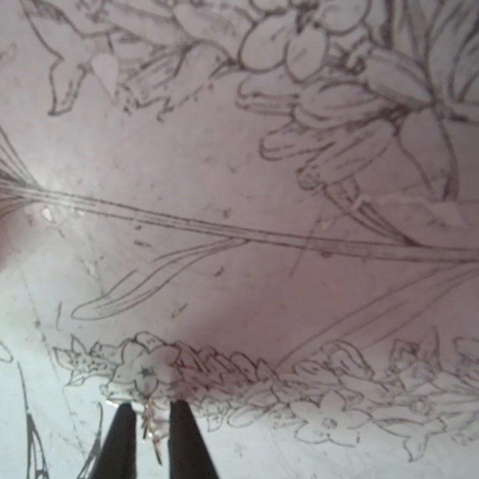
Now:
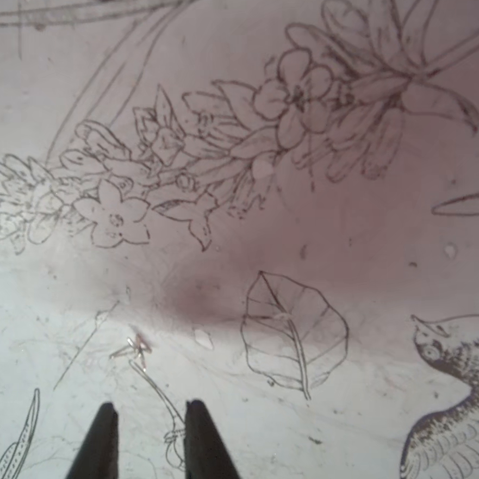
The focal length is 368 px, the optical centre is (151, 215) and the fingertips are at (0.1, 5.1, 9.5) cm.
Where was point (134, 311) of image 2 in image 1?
out of view
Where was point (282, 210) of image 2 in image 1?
out of view
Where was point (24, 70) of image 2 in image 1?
[289, 287]
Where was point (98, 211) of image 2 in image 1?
[314, 413]
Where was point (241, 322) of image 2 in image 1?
out of view
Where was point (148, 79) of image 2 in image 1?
[425, 319]
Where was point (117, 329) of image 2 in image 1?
out of view
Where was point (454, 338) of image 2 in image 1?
out of view
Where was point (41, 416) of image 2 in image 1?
out of view
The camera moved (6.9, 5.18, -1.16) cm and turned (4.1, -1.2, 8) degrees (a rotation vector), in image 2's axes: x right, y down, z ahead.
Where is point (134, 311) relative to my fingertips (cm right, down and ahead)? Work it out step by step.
Same point in image 1: out of view, so can't triangulate
Depth ≈ 11.9 cm
Right of the camera ≈ -0.5 cm
Down from the camera ≈ 2.9 cm
From the fingertips = (right, down, depth) − fingertips = (-0.5, 2.9, 11.9) − (0.1, 5.1, 9.5) = (-0.6, -2.2, 2.4) cm
Would the fingertips close on that exact spot? no
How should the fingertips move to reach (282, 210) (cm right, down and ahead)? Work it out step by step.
Same point in image 1: out of view, so can't triangulate
Depth ≈ 10.4 cm
Right of the camera = (x − centre x) × depth ÷ focal length = (282 − 151) × 10.4 ÷ 368 = 3.7 cm
Down from the camera = (y − centre y) × depth ÷ focal length = (210 − 215) × 10.4 ÷ 368 = -0.1 cm
From the fingertips = (right, down, depth) − fingertips = (3.7, -0.1, 10.4) − (0.1, 5.1, 9.5) = (3.6, -5.2, 0.9) cm
Would the fingertips close on that exact spot? no
